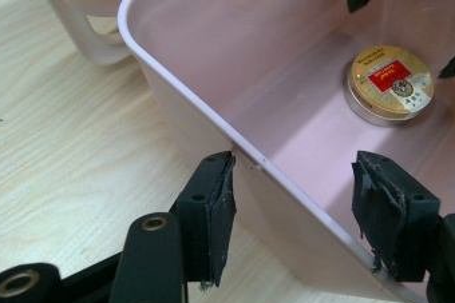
Question: Tap the red label at pixel 394,72 on its side nearest the white handle at pixel 103,50. Does it scoot right or left as the camera sees it?
Answer: right

Question: Sweeping a vertical line from the image's left edge toward its right, would it reach the red label at pixel 394,72 before the white handle at pixel 103,50?
Answer: no

Question: To reach the round gold-coloured metal tin at pixel 390,90 from the image centre, should the gripper move away from or towards the image's left edge?
Answer: away from

